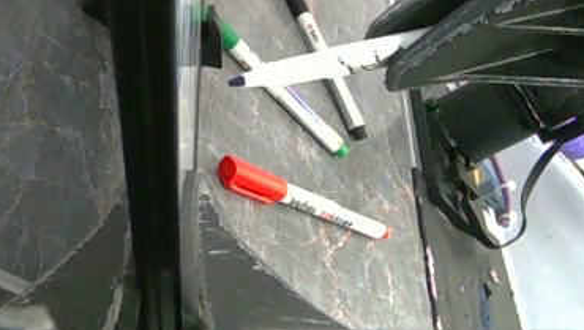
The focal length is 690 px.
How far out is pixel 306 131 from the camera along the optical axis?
0.419 metres

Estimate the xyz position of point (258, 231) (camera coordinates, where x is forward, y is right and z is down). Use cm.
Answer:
(32.6, -1.7, 3.1)

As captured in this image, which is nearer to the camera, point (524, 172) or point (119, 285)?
point (119, 285)

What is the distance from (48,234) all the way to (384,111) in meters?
0.361

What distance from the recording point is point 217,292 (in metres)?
0.086

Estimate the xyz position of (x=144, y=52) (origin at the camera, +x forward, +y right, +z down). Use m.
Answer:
(0.063, -0.014, -0.011)

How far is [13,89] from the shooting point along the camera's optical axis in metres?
0.238

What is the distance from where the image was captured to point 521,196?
0.653 metres

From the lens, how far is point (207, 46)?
12.72 inches

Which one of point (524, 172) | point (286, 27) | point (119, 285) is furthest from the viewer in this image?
point (524, 172)

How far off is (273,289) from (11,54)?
0.196 m

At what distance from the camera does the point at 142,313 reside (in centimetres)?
8.0

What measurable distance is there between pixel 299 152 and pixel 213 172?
0.090 meters

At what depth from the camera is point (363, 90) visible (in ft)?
1.753

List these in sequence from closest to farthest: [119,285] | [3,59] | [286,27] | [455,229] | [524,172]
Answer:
1. [119,285]
2. [3,59]
3. [286,27]
4. [455,229]
5. [524,172]

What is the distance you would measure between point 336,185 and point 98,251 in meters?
0.325

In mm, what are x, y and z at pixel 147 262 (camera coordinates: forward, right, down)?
(88, -19, 13)

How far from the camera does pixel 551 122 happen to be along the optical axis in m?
0.554

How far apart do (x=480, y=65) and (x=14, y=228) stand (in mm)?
164

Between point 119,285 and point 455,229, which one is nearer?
point 119,285

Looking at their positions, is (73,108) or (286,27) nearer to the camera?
(73,108)

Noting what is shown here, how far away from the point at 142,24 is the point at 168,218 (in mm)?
28

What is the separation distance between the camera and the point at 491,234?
1.869 feet
